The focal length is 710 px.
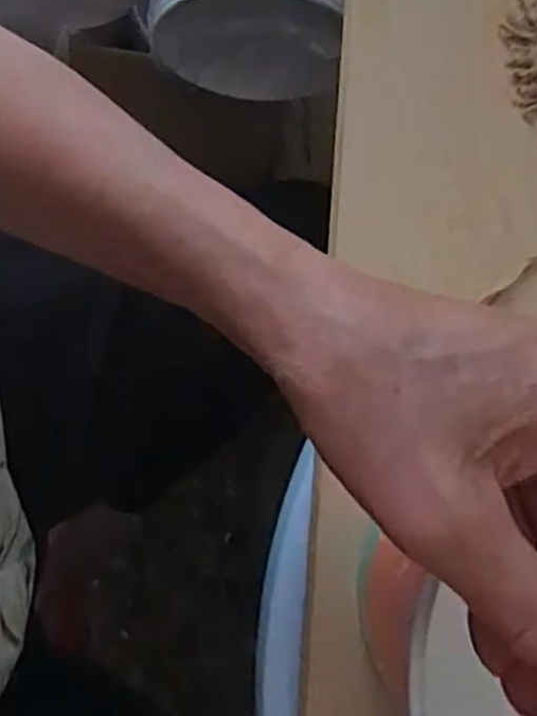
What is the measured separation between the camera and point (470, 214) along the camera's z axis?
16.88 inches

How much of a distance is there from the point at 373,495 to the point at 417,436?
0.73 inches

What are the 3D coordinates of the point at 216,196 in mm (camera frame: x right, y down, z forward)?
(-17, -54, 231)

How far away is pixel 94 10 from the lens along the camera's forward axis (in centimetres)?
54.4

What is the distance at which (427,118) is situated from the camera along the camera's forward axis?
431mm

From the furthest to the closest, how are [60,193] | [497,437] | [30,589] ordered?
1. [30,589]
2. [60,193]
3. [497,437]

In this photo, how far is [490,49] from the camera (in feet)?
1.410

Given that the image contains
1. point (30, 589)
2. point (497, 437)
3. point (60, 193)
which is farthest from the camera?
point (30, 589)

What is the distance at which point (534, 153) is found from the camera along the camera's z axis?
1.412 ft

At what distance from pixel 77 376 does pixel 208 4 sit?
28.6 cm

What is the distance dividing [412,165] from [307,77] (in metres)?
0.198

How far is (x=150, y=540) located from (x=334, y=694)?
0.672 metres

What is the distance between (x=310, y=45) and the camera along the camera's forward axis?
0.531m

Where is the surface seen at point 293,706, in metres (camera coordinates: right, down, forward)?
(0.008, 0.158, 0.402)

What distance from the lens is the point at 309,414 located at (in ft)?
0.683

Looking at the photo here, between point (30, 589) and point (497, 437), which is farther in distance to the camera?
point (30, 589)

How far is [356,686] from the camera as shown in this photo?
15.22 inches

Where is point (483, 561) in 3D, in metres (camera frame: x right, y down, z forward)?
(0.049, 0.044, 0.194)

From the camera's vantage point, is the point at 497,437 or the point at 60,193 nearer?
the point at 497,437

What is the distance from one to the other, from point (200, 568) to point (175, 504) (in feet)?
0.287

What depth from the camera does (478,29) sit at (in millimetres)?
430

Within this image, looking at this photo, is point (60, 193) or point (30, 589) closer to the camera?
point (60, 193)

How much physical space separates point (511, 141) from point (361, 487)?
30.8cm
